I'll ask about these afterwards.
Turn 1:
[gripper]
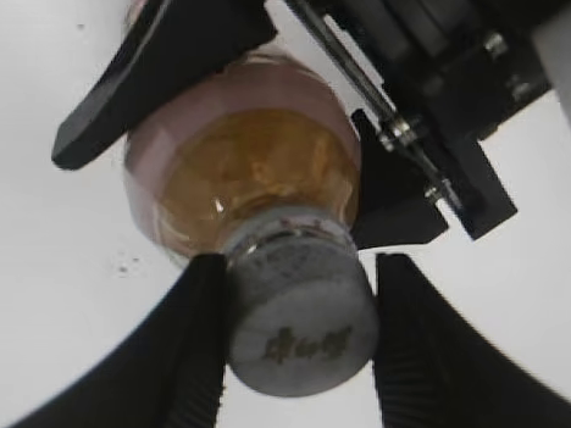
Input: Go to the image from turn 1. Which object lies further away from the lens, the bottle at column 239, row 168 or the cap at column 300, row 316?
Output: the bottle
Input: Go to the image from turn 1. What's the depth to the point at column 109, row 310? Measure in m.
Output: 0.364 m
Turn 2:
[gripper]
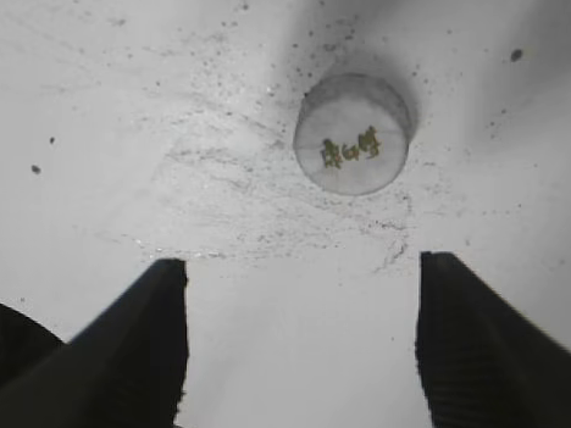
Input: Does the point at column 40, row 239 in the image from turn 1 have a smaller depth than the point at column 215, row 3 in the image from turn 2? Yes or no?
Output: no
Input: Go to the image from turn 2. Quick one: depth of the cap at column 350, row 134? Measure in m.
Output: 0.144 m
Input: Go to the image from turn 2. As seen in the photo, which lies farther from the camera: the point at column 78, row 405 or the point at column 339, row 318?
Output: the point at column 339, row 318
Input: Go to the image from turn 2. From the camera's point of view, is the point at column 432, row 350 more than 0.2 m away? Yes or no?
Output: no
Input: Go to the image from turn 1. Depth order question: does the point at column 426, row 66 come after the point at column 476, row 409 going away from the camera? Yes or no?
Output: yes
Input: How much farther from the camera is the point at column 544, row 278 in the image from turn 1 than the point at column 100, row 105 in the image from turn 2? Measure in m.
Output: 0.273 m
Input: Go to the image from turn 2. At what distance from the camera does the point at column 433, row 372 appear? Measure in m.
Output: 0.109 m
